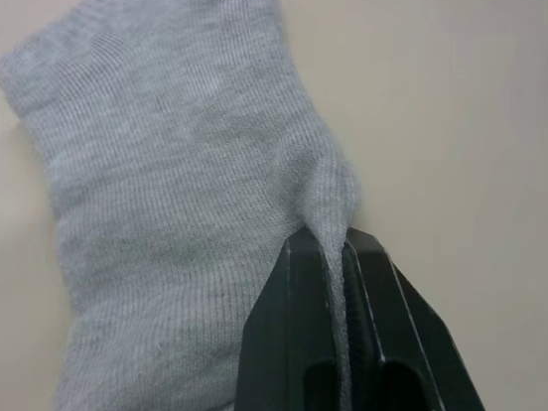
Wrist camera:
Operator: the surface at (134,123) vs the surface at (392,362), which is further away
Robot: That would be the surface at (134,123).
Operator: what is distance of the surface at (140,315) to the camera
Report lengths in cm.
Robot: The camera is 9 cm from the surface at (140,315).
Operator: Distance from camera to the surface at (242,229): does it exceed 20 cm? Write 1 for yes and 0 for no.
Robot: 0
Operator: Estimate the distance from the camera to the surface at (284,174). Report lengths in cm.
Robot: The camera is 10 cm from the surface at (284,174).
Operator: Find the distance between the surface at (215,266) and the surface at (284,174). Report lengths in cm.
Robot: I'd say 3 cm.
